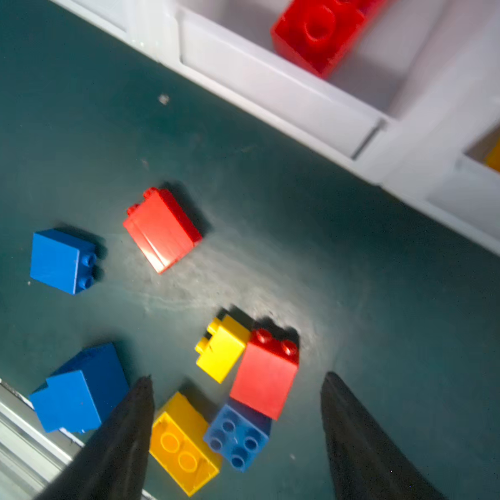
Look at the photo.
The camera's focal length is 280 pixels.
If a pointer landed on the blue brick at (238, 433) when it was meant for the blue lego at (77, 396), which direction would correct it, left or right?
Left.
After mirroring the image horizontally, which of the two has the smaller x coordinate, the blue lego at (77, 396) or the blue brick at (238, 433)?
The blue brick.
